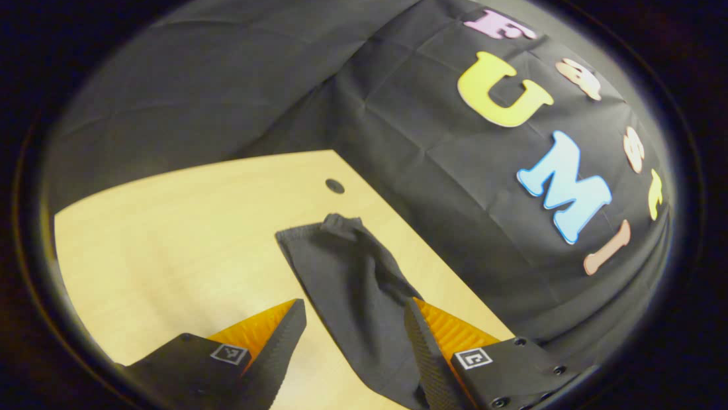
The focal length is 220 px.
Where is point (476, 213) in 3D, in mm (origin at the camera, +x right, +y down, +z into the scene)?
(399, 32, 670)

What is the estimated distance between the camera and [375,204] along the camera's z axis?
0.632 metres

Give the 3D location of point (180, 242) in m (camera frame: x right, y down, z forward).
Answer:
(-0.262, 0.057, 0.209)

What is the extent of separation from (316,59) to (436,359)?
1228mm

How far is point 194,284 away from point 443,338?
0.281m

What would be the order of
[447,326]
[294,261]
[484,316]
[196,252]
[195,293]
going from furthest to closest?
[484,316]
[294,261]
[196,252]
[195,293]
[447,326]

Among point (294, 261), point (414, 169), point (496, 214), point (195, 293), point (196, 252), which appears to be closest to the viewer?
point (195, 293)

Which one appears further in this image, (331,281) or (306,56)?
(306,56)

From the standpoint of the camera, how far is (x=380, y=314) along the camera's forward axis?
31.0cm

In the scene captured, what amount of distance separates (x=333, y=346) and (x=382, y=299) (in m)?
0.140

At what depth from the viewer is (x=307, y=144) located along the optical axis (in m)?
1.151

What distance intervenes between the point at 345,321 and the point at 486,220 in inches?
24.06

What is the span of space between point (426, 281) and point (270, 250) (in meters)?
0.377

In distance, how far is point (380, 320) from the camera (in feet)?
0.990

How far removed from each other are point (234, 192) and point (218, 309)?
0.249 metres

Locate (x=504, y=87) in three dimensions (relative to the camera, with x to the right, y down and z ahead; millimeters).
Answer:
(507, -486, 510)

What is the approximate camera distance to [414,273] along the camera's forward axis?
479 mm

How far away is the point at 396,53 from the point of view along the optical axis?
736 mm

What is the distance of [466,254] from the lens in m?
0.701

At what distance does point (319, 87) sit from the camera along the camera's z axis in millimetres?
1043

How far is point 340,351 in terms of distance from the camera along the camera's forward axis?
0.764ft

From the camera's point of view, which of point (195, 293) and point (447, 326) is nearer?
point (447, 326)

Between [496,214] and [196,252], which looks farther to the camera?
[496,214]
